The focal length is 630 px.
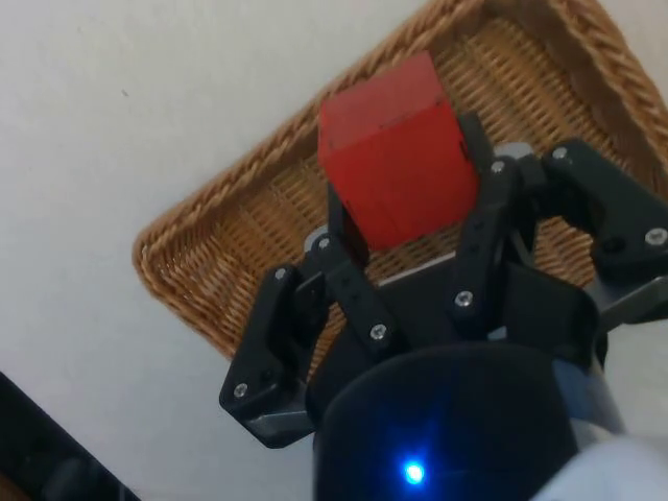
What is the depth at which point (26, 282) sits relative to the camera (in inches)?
20.31

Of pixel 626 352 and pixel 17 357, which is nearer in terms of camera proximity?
pixel 626 352

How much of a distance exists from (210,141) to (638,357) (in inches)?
12.97

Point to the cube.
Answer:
(397,163)

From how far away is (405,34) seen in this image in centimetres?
29.6

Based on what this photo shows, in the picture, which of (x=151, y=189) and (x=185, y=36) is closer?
(x=185, y=36)

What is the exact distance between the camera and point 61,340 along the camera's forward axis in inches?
21.49

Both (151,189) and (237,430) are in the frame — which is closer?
(151,189)

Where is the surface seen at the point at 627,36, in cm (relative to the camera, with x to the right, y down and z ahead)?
(15.3, -11.9, 33.7)

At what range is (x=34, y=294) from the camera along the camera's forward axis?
0.521m

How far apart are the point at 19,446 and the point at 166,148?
149.2 cm

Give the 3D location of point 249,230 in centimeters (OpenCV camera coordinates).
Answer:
(-5.8, -2.1, 43.0)

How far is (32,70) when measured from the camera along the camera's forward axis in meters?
0.412

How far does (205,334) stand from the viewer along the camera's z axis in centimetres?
42.0

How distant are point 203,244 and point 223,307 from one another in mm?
45

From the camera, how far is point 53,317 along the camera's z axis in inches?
20.93

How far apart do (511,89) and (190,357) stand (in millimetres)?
330

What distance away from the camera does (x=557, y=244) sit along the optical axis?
39.6cm
